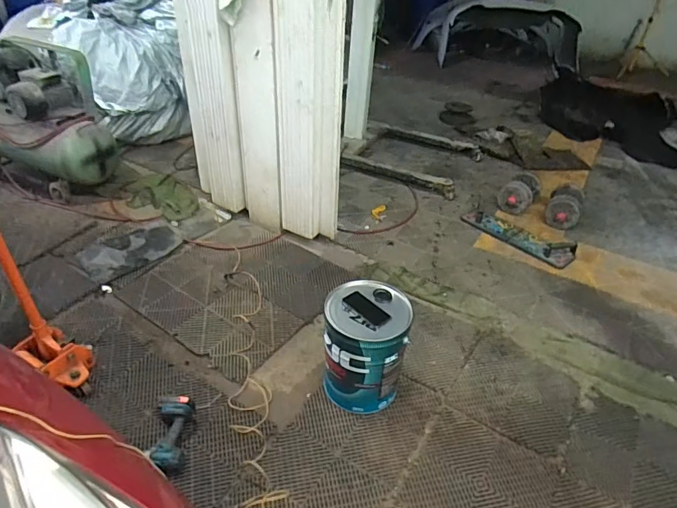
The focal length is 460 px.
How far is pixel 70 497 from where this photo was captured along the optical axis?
0.369 m

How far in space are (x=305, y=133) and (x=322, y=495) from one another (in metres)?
1.435

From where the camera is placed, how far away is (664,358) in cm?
198.2

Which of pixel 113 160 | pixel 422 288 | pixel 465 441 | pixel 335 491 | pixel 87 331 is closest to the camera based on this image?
pixel 335 491

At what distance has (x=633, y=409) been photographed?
1.714 m

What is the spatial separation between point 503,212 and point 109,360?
7.227 ft

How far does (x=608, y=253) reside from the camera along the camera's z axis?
245.9 centimetres

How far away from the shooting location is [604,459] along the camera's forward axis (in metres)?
1.510

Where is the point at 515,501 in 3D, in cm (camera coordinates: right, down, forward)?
(54.2, 75.7, 139.6)

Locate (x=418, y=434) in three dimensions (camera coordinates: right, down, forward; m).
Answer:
(0.276, 0.625, 1.577)

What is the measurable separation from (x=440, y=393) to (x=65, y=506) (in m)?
1.524

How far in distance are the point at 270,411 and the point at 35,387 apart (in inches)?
44.63

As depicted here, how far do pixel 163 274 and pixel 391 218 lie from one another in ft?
4.238

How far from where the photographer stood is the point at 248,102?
2.123m

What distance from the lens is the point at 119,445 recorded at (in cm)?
52.6

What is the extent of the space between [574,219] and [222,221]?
78.38 inches

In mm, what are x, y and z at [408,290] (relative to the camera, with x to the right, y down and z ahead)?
(337, 175, 2200)

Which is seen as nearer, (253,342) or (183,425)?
(183,425)

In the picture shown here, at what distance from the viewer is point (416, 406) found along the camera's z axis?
1676mm

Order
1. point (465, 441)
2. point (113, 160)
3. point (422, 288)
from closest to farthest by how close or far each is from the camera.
point (465, 441)
point (422, 288)
point (113, 160)

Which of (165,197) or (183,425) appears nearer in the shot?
(183,425)

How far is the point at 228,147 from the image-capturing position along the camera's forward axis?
2.317m
